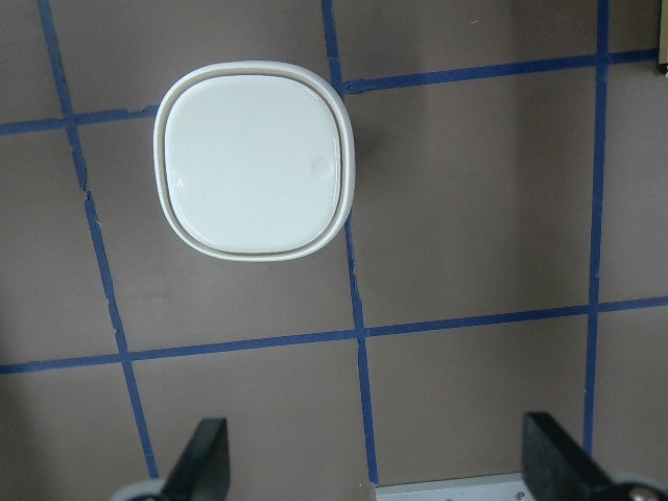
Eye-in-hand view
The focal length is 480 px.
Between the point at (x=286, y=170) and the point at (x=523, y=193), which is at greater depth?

That's the point at (x=523, y=193).

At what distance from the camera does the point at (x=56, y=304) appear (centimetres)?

The point at (x=56, y=304) sits about 48.2 cm away.

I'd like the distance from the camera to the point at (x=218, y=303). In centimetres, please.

The camera is 48.4 cm from the point at (x=218, y=303).

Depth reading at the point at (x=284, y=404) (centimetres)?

That's 51.6 cm.

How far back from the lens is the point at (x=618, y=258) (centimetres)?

I'd estimate 47.7 cm.

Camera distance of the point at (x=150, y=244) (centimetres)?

The depth is 46.7 cm.

